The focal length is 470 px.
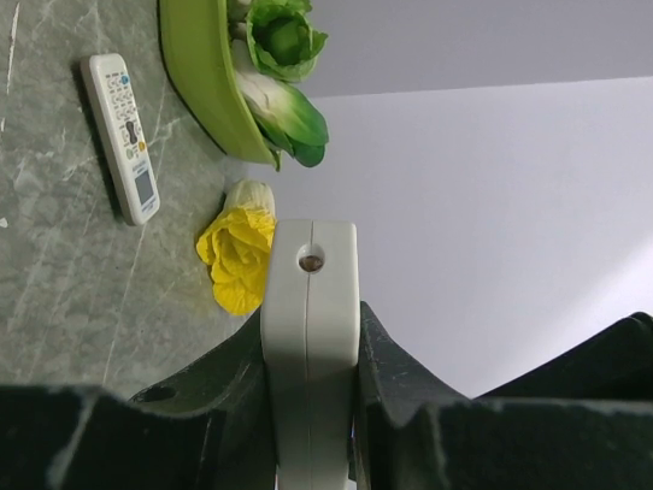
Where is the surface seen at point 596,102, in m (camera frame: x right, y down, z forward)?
(0.551, -0.290, 0.939)

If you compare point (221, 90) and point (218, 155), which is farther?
point (218, 155)

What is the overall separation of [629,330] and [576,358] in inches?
0.83

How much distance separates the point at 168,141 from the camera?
0.52 m

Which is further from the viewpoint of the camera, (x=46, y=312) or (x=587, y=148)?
(x=587, y=148)

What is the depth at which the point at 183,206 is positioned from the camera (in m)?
0.55

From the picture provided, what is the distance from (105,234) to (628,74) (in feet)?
3.31

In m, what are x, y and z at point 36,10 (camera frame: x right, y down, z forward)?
(-0.188, -0.152, 0.310)

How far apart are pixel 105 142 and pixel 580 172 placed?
86.8 centimetres

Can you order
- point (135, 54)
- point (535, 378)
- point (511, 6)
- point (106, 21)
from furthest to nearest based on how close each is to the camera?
point (511, 6)
point (135, 54)
point (106, 21)
point (535, 378)

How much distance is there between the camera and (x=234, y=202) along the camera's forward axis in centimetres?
68.3

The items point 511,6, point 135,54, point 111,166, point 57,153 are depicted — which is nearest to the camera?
point 57,153

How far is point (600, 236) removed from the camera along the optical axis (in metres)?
0.89

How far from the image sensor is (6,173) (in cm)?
27.2

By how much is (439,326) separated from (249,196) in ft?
1.38

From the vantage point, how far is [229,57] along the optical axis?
48.7 cm

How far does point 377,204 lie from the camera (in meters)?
0.92

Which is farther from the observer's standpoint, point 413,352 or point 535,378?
point 413,352

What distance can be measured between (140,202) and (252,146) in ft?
0.94

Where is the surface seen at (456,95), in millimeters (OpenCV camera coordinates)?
(266, -307, 962)

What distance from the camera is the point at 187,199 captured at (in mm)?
566

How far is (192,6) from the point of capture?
48.9 cm

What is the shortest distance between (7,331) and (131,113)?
195 millimetres
